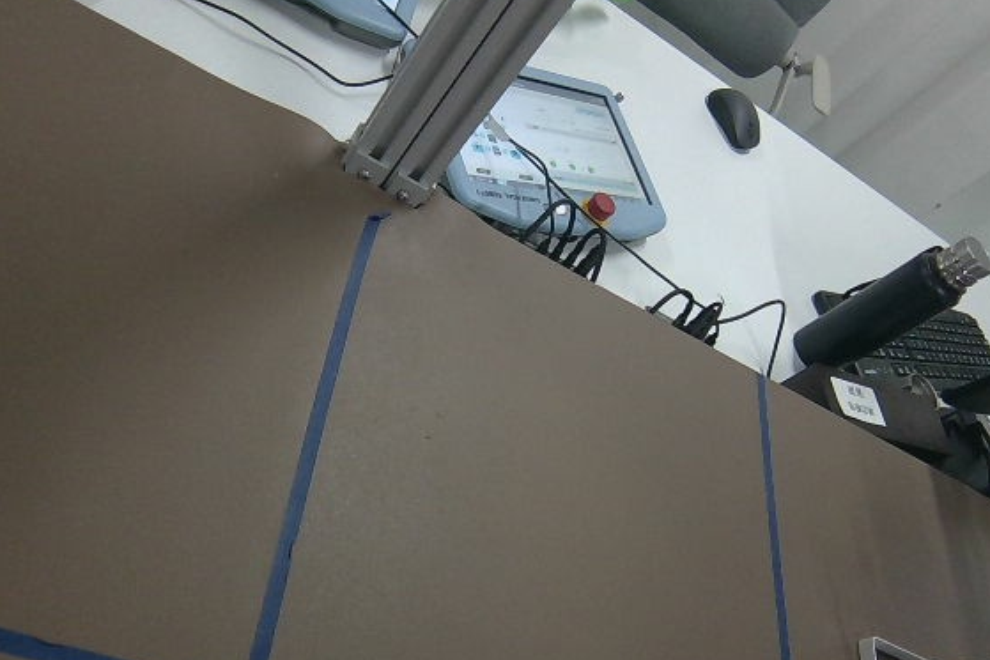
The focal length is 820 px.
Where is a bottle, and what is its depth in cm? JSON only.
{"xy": [927, 283], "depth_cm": 90.9}
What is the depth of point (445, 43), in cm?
50.6
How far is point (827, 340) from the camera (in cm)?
100.2
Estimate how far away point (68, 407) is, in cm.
42.2
